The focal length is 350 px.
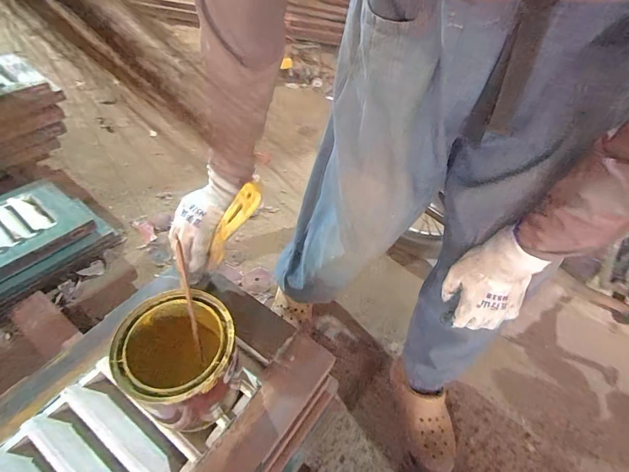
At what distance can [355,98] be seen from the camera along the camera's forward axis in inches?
17.70

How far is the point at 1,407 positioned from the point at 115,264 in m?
0.68

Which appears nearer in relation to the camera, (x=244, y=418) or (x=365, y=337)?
(x=244, y=418)

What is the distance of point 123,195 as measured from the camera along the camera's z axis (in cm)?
122.3

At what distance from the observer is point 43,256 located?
0.85 metres

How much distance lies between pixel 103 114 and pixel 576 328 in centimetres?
187.0

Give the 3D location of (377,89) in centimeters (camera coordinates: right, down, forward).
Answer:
(7.8, -18.0, 42.7)

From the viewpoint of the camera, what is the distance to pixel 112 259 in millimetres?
1027

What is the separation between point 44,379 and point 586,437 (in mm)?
1071

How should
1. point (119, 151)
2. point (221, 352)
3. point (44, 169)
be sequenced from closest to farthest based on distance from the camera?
point (221, 352), point (44, 169), point (119, 151)

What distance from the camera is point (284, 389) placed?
43.4 centimetres

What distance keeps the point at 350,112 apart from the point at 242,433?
1.374ft

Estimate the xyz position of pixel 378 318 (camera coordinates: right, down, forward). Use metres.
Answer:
(0.173, 0.225, 0.943)

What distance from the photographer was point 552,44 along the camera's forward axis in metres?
0.32

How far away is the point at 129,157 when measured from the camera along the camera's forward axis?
137.5 cm

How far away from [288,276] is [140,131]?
44.92 inches

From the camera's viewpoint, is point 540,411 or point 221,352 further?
point 540,411

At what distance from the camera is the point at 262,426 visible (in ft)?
1.33

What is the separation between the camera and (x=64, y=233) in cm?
86.7

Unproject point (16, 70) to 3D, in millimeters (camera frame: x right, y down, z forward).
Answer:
(-1021, -565, 1189)

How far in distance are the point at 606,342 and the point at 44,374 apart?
126.7 centimetres

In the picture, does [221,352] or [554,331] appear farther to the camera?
[554,331]

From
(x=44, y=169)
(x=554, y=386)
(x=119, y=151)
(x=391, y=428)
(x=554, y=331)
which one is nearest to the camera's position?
(x=391, y=428)
